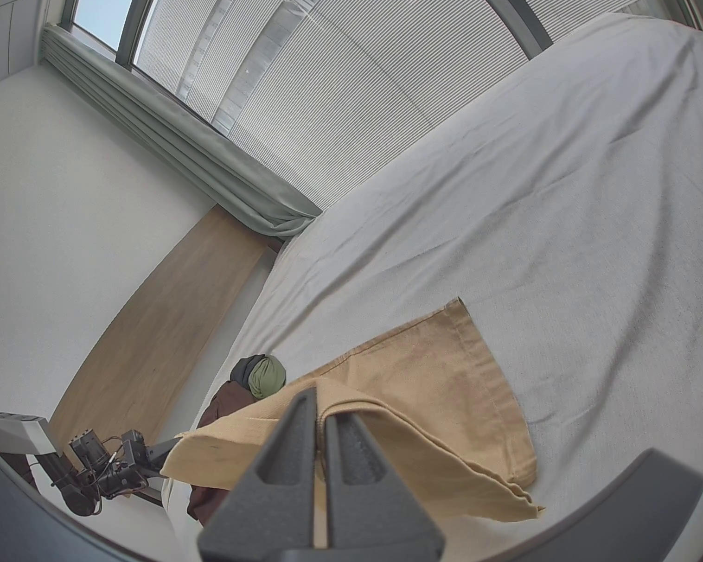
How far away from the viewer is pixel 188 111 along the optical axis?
0.992 metres

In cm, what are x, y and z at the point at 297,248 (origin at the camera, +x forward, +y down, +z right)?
(116.3, -15.9, -26.9)

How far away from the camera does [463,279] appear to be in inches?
13.57

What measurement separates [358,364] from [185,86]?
62.96 inches

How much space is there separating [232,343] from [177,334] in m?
0.257

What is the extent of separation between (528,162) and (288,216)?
114.8 cm

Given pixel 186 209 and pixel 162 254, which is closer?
pixel 162 254

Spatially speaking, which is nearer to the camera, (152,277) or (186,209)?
(152,277)

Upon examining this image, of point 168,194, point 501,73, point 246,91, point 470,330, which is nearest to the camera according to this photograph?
point 470,330

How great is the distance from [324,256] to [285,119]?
2.528 ft

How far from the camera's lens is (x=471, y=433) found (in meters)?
0.208

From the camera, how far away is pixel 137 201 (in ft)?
2.977

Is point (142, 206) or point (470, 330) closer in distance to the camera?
point (470, 330)

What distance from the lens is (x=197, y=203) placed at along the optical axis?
3.786 feet

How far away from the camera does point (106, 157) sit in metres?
0.810

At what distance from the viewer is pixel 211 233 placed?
1.128 m

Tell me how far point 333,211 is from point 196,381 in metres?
0.986

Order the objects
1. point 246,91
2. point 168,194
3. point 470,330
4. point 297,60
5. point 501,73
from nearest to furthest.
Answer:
point 470,330
point 501,73
point 297,60
point 246,91
point 168,194

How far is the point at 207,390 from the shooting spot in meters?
0.871

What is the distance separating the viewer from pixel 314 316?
607 millimetres

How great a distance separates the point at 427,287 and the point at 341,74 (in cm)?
100.6

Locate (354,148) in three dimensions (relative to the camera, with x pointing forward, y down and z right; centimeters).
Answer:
(107.0, -64.0, 2.5)

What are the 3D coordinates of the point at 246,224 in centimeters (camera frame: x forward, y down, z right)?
(124.4, -31.5, -58.4)
